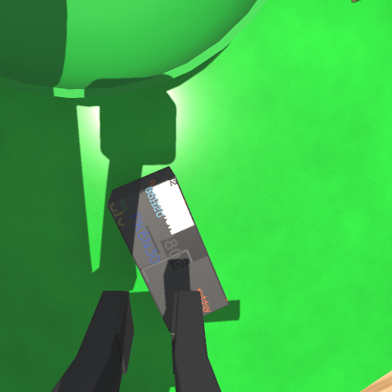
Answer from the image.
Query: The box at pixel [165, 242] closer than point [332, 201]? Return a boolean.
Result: true
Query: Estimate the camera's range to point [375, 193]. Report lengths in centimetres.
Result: 20.7
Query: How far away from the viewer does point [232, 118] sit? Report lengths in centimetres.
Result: 18.2
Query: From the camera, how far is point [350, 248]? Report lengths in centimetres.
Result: 21.2
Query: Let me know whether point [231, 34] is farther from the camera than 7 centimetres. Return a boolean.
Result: true
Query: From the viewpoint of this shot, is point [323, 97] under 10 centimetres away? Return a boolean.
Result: false
